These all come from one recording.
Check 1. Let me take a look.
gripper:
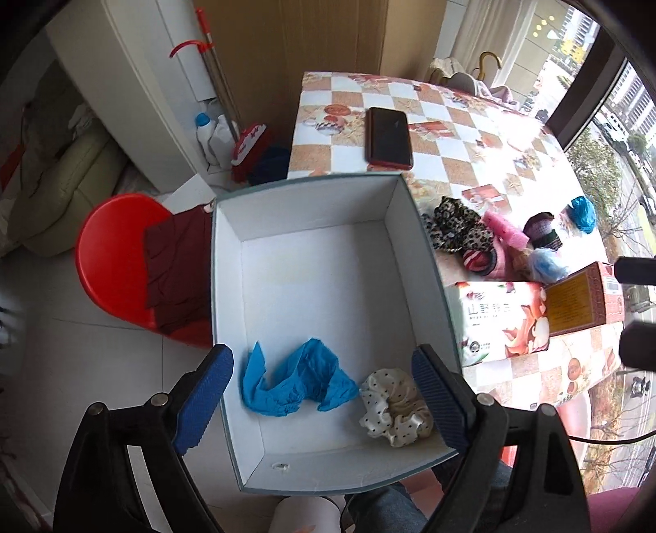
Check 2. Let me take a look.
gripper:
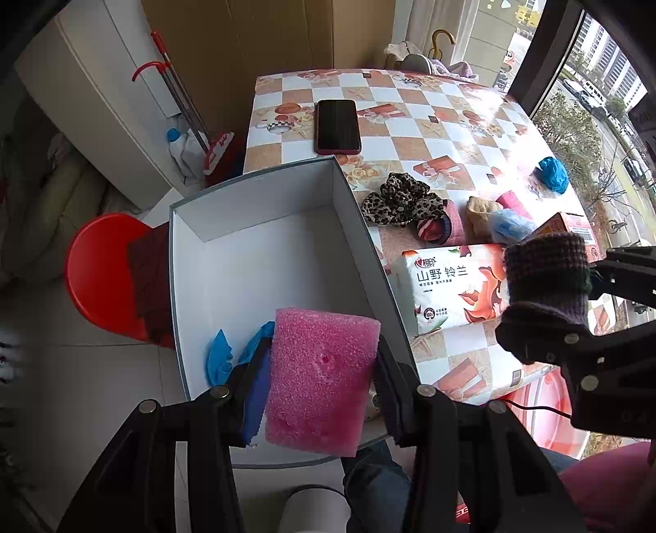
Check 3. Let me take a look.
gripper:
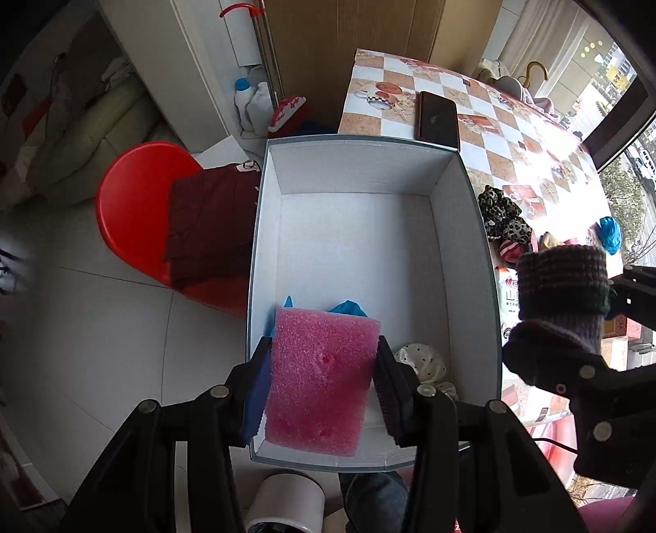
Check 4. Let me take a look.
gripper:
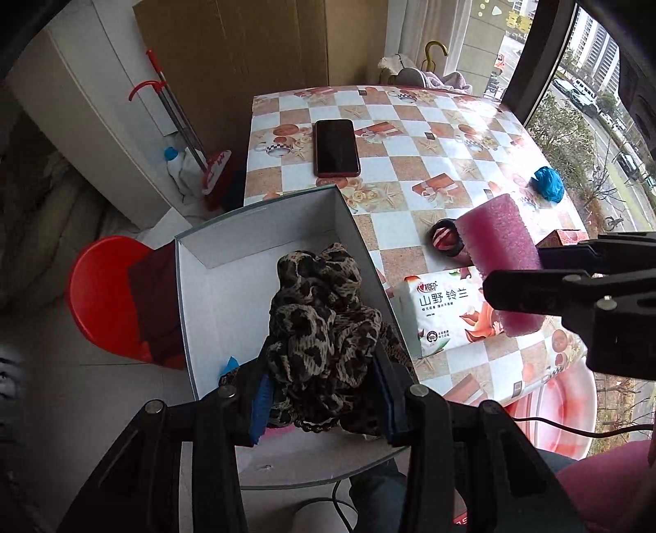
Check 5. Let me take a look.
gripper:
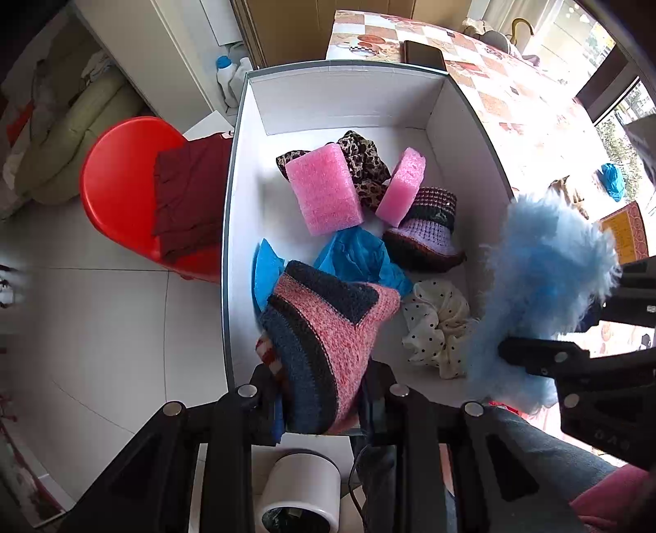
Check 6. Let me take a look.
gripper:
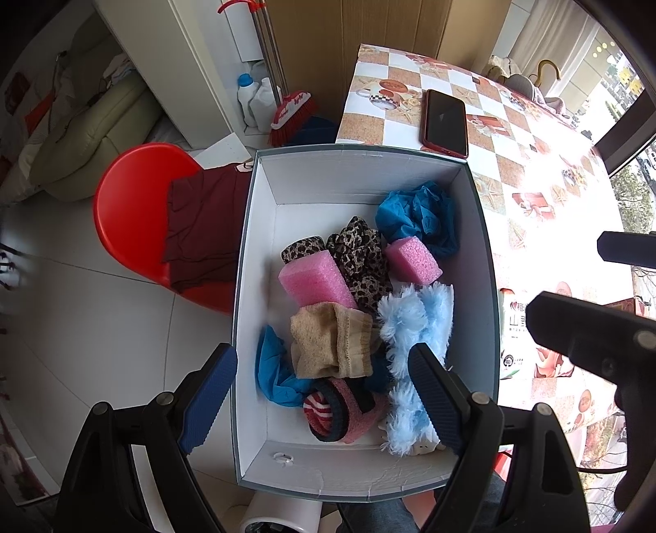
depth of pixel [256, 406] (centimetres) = 21
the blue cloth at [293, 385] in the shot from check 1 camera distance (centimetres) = 24
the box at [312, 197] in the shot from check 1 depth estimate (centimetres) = 27
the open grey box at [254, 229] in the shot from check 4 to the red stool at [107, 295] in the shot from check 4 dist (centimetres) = 50
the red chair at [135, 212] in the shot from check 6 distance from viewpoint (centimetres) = 44
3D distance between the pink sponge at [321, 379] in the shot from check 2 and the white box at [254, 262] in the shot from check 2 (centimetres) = 25
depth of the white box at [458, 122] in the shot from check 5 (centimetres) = 18
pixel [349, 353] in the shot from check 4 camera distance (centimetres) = 9
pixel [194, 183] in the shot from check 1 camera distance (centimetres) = 80
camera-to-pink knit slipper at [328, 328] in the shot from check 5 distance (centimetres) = 8
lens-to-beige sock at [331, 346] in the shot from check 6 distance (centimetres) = 19
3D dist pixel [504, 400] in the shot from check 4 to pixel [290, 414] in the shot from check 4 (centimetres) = 35
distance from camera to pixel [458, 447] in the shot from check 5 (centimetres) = 6
